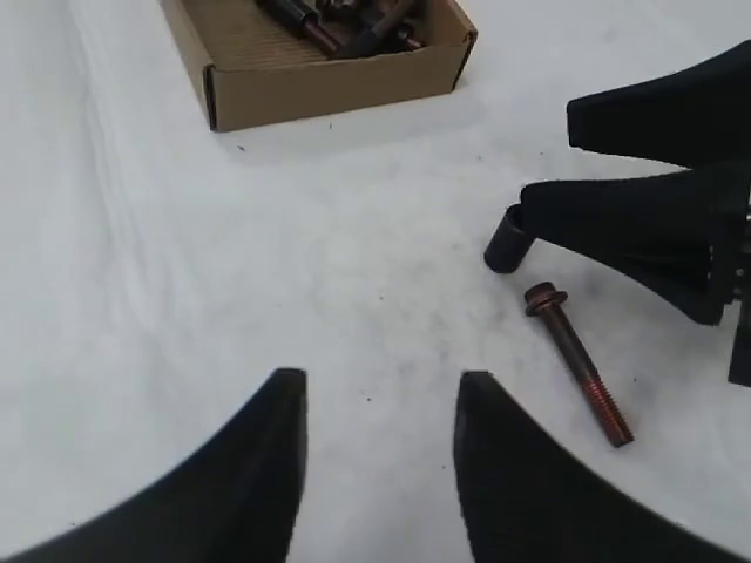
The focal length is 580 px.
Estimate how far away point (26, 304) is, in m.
0.23
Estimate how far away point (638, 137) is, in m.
0.24
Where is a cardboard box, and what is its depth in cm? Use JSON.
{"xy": [256, 75], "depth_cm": 27.9}
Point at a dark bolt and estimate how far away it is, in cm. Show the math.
Position in the image: (543, 298)
Edge pixels: (538, 286), (611, 443)
Size in pixels = √((611 − 538)² + (443 − 286)²) = 173 px
Real size ≈ 7.0 cm
Distance = focal length × real size ÷ size in pixels = 580 × 7.0 ÷ 173 = 23.5 cm
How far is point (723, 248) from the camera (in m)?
0.17
